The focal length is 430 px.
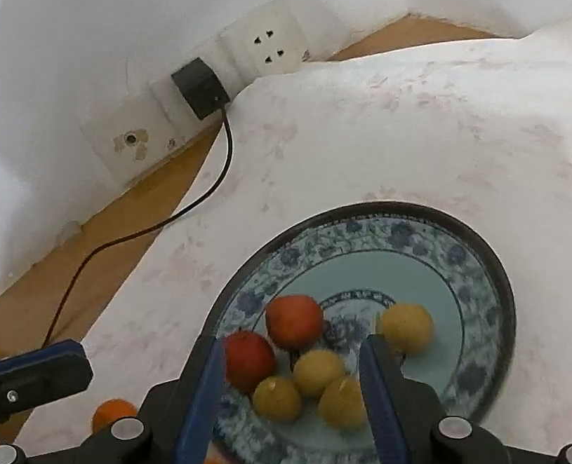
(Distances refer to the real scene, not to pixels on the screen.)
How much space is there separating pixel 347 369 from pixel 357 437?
0.127ft

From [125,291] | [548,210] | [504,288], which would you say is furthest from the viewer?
[125,291]

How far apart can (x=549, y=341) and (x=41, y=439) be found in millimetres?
360

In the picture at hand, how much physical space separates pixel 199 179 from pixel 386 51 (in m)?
0.25

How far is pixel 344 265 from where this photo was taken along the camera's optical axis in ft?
0.86

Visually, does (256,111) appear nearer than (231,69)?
Yes

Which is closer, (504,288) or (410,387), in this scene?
(410,387)

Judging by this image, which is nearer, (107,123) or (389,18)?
(107,123)

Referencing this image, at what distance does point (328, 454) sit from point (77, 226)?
1.411 ft

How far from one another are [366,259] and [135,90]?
0.33m

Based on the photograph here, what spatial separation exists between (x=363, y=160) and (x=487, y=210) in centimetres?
11.4

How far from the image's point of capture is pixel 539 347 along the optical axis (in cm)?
17.7

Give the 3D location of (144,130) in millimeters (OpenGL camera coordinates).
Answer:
(-160, 114, -462)

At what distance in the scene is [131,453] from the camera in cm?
7.2

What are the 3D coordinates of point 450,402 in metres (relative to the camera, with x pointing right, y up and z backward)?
(0.074, -0.077, -0.174)

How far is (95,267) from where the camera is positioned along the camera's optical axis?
41.2 cm

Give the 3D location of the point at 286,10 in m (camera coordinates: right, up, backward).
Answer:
(-0.001, 0.254, -0.449)

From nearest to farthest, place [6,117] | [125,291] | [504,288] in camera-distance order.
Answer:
[504,288]
[125,291]
[6,117]

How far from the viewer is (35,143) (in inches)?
16.78

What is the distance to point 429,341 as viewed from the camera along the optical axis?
19.1 centimetres

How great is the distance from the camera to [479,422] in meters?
0.15

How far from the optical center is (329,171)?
0.34 metres

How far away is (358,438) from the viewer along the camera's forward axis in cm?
18.6
